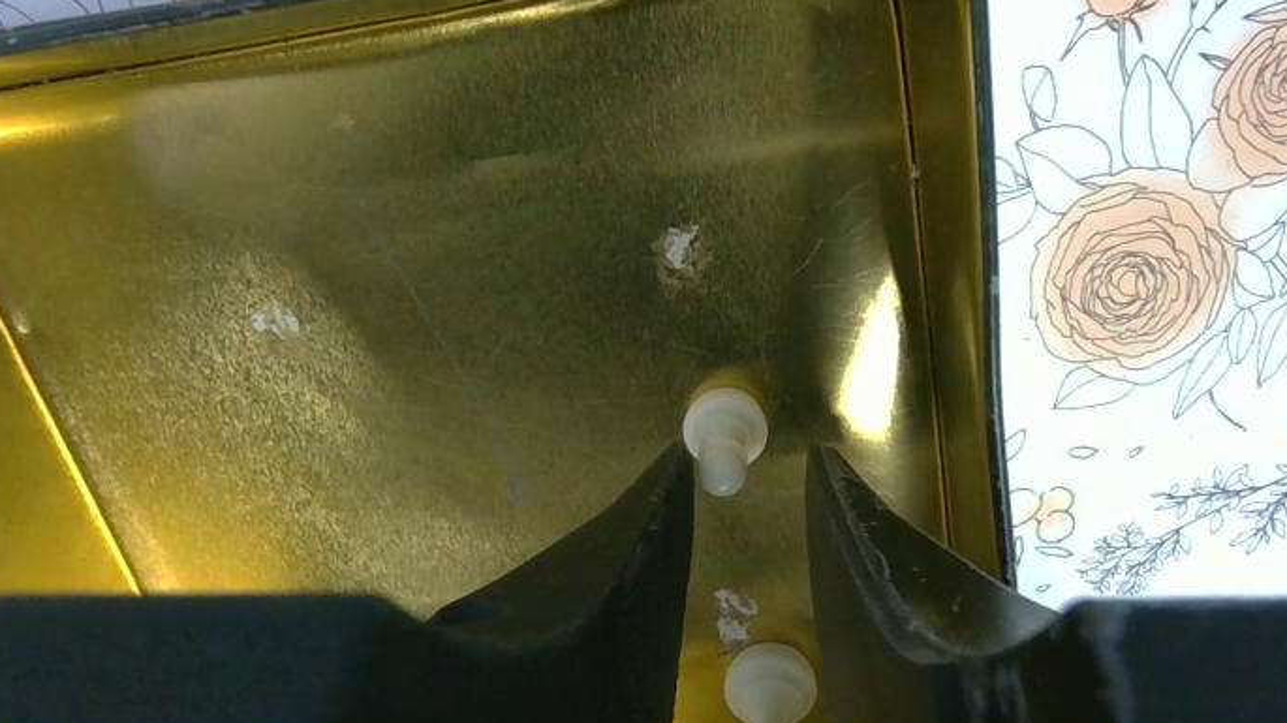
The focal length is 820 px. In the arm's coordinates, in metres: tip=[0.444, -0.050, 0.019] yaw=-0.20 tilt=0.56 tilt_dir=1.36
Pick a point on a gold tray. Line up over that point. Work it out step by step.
Gold tray: pixel (386, 224)
Spot straight below the gripper: (751, 466)
Gap right in the picture ≈ -0.064 m
Gap up in the picture ≈ 0.044 m
Picture right, in the arm's axes = (cos(yaw), sin(yaw)) = (cos(-0.20), sin(-0.20)) = (0.980, -0.199)
Picture up, in the arm's axes = (-sin(yaw), cos(yaw)) = (0.199, 0.980)
Move = gap right * picture right + gap up * picture up = -0.064 * (0.980, -0.199) + 0.044 * (0.199, 0.980) = (-0.054, 0.056) m
New position = tip + move = (0.444, -0.050) + (-0.054, 0.056) = (0.390, 0.006) m
Distance to move = sqrt((-0.054)^2 + 0.056^2) = 0.078 m
Lined up before moving (within 0.02 m)? 0.078 >= 0.02, so no
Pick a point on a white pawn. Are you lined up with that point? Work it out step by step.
White pawn: pixel (773, 686)
Spot straight below the gripper: (751, 466)
Gap right in the picture ≈ 0.004 m
Gap up in the picture ≈ -0.052 m
Picture right, in the arm's axes = (cos(yaw), sin(yaw)) = (cos(-0.20), sin(-0.20)) = (0.980, -0.199)
Picture up, in the arm's axes = (-sin(yaw), cos(yaw)) = (0.199, 0.980)
Move = gap right * picture right + gap up * picture up = 0.004 * (0.980, -0.199) + (-0.052) * (0.199, 0.980) = (-0.006, -0.052) m
New position = tip + move = (0.444, -0.050) + (-0.006, -0.052) = (0.438, -0.102) m
Distance to move = sqrt((-0.006)^2 + (-0.052)^2) = 0.052 m
Lined up (within 0.02 m)? 0.052 >= 0.02, so no
